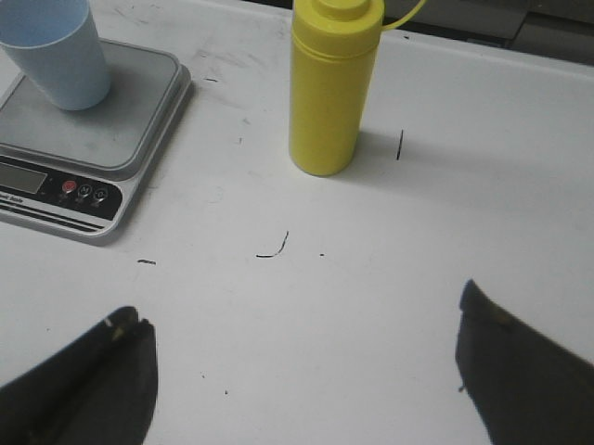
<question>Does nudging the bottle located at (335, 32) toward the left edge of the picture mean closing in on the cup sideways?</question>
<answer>Yes</answer>
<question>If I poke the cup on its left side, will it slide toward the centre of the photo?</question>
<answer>Yes</answer>
